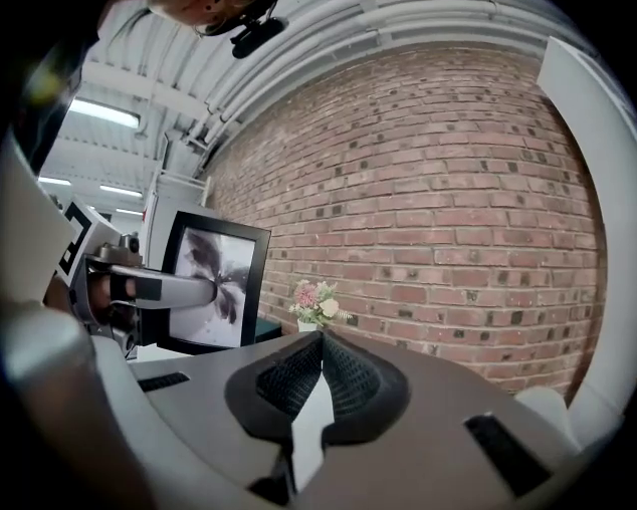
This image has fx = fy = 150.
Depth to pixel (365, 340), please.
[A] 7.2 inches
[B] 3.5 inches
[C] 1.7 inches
B
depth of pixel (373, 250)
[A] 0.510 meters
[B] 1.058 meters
A
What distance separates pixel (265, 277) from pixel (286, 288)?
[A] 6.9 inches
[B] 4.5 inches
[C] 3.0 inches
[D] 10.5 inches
A
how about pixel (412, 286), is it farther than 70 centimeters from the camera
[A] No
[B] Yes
A
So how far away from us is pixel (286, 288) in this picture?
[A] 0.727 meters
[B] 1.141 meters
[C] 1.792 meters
A
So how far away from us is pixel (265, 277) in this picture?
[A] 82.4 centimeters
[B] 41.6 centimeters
A
